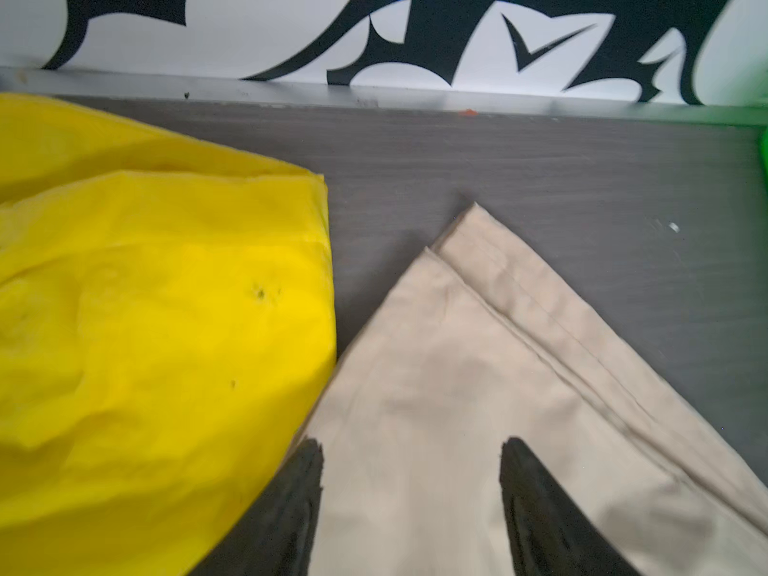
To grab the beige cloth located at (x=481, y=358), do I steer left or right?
right

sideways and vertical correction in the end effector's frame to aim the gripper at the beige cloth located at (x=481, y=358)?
6.4 cm to the right, 8.7 cm down

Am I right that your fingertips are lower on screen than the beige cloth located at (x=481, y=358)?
yes

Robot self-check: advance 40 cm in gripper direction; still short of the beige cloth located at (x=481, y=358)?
no

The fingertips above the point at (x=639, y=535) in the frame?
yes

